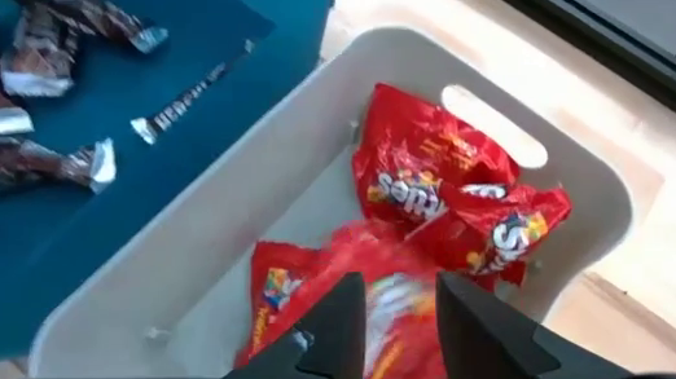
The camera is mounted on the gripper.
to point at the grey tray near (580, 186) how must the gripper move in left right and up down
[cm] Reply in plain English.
Pointing the fingers straight at the grey tray near (580, 186) calls for a shift of 7.9 cm to the right and 0.7 cm up.
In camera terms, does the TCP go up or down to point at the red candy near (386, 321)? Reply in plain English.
Aiming the end effector at the red candy near (386, 321) requires, in the camera image, a move down.
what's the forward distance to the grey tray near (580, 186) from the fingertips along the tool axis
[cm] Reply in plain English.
The approach depth from the fingertips to the grey tray near (580, 186) is about 7.9 cm.
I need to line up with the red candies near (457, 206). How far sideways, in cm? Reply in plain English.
The lateral move that lines the hand up with the red candies near (457, 206) is 2.4 cm to the right.
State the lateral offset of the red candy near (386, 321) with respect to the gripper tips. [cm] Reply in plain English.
Measured sideways from the fingers, the position of the red candy near (386, 321) is 0.4 cm to the left.
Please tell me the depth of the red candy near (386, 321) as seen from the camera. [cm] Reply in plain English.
Looking through the camera, the red candy near (386, 321) is about 18.6 cm away.
